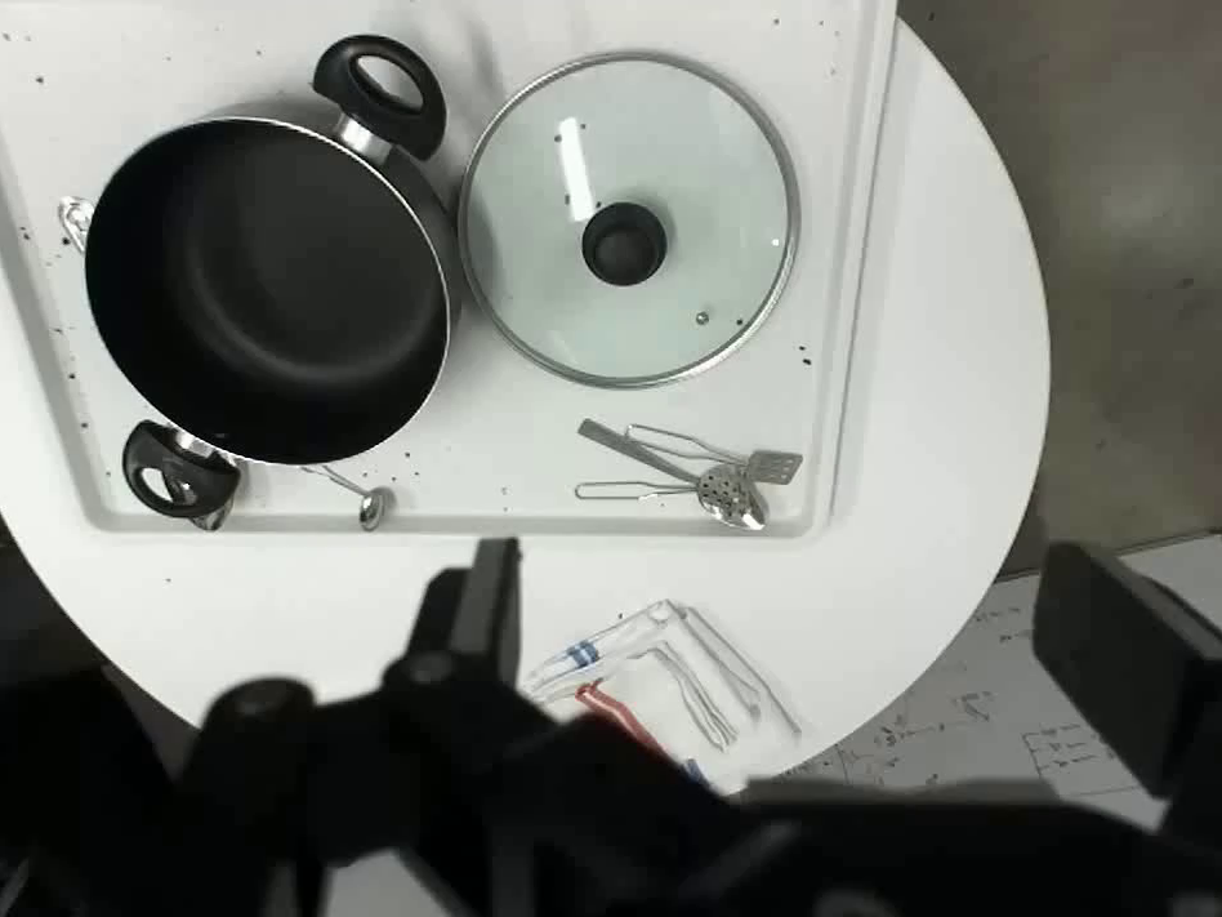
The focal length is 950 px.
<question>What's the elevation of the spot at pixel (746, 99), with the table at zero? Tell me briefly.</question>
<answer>It's 0.0in up.</answer>
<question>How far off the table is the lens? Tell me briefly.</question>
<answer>It's 26.8in up.</answer>
